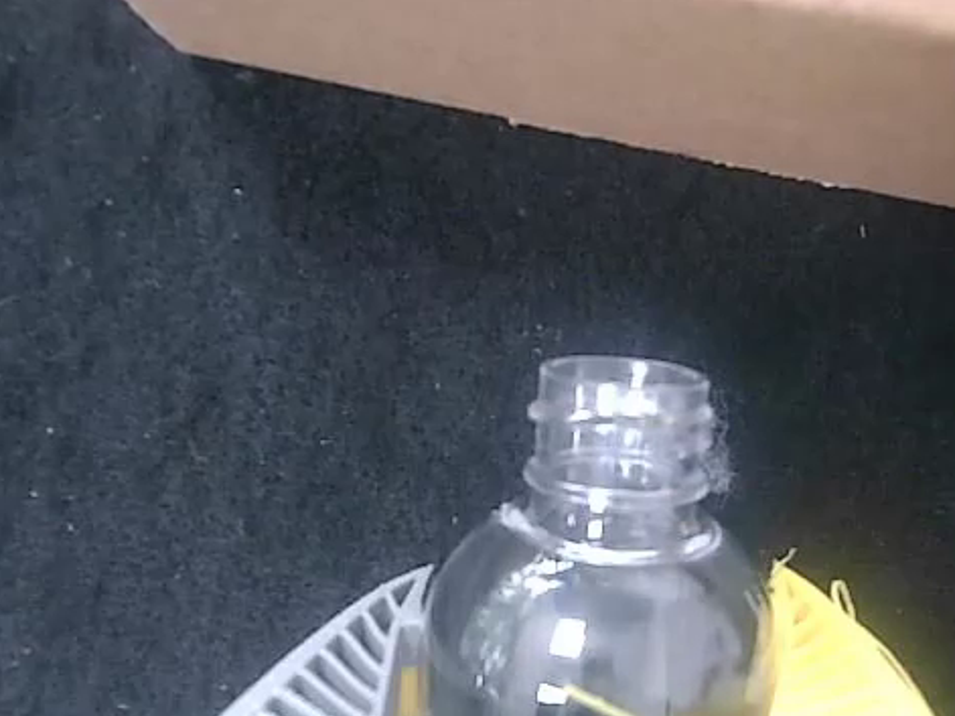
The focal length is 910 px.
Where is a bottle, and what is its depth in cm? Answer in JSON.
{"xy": [603, 587], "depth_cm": 10.6}
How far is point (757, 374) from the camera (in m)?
0.155
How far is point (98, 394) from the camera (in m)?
0.155
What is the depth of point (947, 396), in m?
0.155
